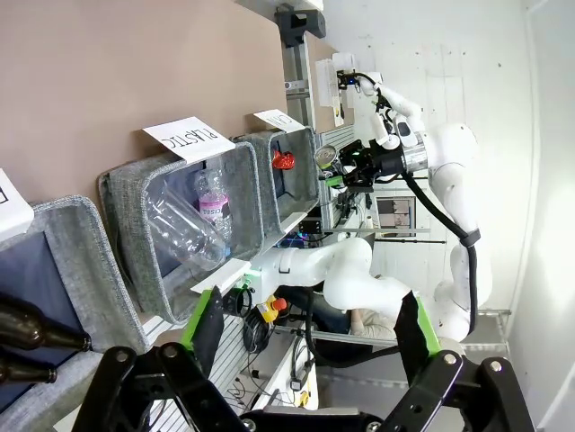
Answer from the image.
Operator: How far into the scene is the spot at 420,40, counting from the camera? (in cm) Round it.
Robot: 277 centimetres
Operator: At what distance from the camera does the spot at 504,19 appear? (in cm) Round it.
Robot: 231 centimetres
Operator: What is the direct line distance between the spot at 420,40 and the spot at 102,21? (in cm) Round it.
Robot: 330 centimetres
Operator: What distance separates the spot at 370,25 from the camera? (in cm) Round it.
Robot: 293 centimetres
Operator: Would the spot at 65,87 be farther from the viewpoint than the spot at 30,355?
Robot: yep
